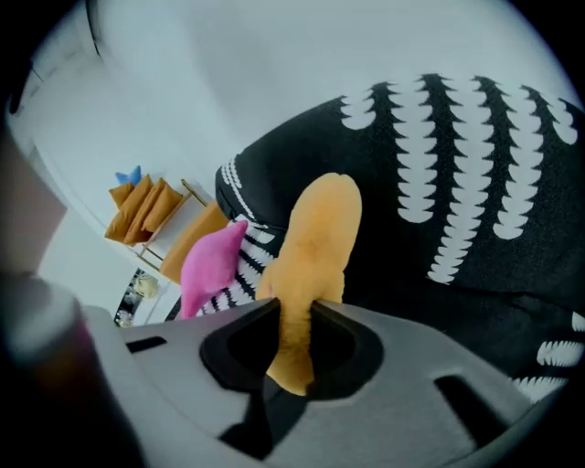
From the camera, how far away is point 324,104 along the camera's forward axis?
0.518ft

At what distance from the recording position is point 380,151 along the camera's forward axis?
13.8 cm

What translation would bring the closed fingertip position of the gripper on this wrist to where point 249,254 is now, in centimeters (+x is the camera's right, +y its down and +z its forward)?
(-15.7, 3.2, 37.6)

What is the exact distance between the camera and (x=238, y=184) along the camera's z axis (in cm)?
48.8

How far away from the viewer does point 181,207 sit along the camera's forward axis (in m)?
1.051

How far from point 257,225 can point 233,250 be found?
0.188 m

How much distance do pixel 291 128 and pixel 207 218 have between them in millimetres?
693

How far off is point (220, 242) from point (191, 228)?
0.430 metres

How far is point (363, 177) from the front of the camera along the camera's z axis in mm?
173

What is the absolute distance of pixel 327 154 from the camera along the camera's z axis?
194 mm

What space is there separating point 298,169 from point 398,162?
0.176 metres

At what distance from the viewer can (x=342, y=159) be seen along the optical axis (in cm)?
18.1

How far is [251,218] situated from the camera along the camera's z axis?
609 mm

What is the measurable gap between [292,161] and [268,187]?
13.1 cm

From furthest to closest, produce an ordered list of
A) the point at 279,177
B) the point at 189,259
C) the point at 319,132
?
the point at 189,259 > the point at 279,177 > the point at 319,132

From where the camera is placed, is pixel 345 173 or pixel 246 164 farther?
pixel 246 164

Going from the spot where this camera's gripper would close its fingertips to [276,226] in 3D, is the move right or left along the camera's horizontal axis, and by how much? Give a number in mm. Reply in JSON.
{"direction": "left", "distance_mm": 58}

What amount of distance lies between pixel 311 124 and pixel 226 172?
469mm

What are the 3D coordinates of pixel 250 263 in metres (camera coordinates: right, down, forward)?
(-0.146, 0.110, 0.446)

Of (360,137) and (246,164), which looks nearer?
(360,137)

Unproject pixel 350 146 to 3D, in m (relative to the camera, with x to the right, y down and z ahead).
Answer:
(0.076, -0.114, 0.161)

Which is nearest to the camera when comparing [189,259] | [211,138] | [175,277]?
[189,259]

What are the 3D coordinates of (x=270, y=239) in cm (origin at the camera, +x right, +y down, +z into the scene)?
(-8.6, 3.1, 48.3)

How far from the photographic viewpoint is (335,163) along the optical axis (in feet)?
0.630

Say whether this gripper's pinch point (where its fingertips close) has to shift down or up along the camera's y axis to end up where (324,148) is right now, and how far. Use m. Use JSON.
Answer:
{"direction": "up", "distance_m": 0.180}

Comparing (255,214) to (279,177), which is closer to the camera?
(279,177)

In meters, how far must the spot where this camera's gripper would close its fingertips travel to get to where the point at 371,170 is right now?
0.180
